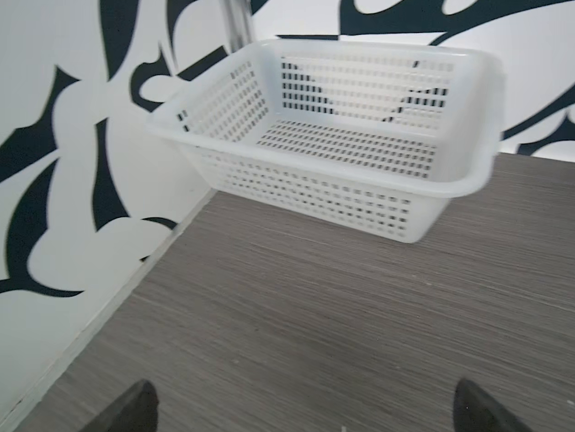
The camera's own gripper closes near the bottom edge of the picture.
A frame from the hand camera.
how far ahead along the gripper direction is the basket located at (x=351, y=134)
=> 42.0 cm.
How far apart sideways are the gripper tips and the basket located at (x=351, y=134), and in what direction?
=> 8.6 cm right.
